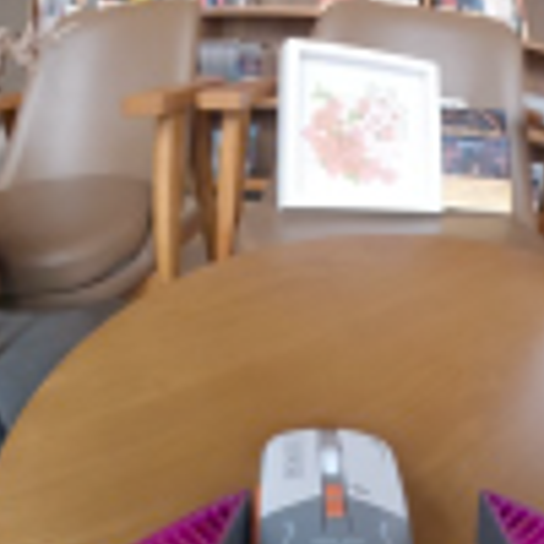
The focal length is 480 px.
- For this image, is the spot at column 345, row 68 less than 30cm away from the camera? Reply YES or NO.
= NO
- For this image, is the spot at column 329, row 165 less than 54cm away from the camera? Reply YES or NO.
= NO
- For this image, is the spot at column 492, row 470 less than 10cm away from the camera? Reply YES or NO.
= NO
- For this image, is the spot at column 350, row 301 less than 60cm away from the camera? Reply YES or NO.
= YES
- For this image, is the spot at column 51, row 19 less than 300cm away from the camera? Reply YES or NO.
= YES
- For this image, is the spot at column 541, row 437 less than 10cm away from the camera? Reply YES or NO.
= NO
- How distant is the spot at column 51, row 100 from the spot at column 329, row 165? Report lengths in centimeters. Just the number.
= 71.3
